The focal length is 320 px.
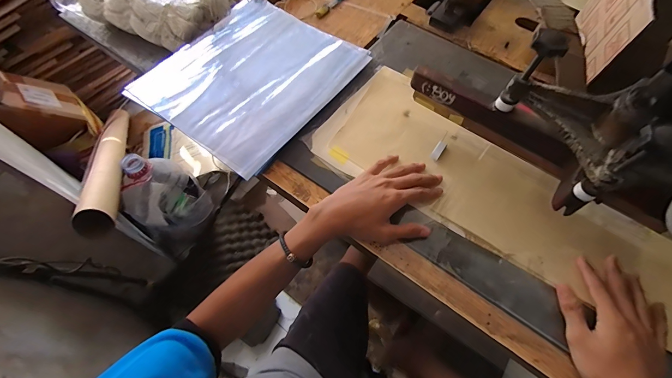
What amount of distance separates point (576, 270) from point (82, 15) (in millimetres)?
965

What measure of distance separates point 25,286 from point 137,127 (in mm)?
961

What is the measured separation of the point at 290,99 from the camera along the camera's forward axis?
20.07 inches

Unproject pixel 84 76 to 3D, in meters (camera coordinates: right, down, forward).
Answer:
(-1.140, -0.508, 1.434)

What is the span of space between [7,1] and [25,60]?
197 mm

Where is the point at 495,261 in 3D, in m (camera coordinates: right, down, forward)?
(0.204, 0.093, 0.406)

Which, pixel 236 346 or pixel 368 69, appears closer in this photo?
pixel 368 69

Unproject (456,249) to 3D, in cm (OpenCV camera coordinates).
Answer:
(15.6, 7.8, 40.8)

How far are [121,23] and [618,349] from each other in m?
0.869

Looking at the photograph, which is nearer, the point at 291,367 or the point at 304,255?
the point at 304,255

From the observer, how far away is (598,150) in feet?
1.086

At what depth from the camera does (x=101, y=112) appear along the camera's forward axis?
1.629 metres

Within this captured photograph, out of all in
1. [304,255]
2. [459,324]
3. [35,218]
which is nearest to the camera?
[304,255]

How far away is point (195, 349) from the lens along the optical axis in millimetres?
371

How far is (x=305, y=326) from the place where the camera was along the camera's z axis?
609 millimetres

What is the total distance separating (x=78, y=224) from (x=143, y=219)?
0.565 meters

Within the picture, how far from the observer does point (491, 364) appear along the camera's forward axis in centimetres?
108.2

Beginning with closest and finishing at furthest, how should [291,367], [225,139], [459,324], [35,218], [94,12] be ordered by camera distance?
[225,139]
[291,367]
[94,12]
[35,218]
[459,324]

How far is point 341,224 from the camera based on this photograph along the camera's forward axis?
390mm

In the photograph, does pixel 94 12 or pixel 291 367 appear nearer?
pixel 291 367

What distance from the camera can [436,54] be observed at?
58.4cm

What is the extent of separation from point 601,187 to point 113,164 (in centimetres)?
113.0

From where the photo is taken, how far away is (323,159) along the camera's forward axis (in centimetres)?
47.4
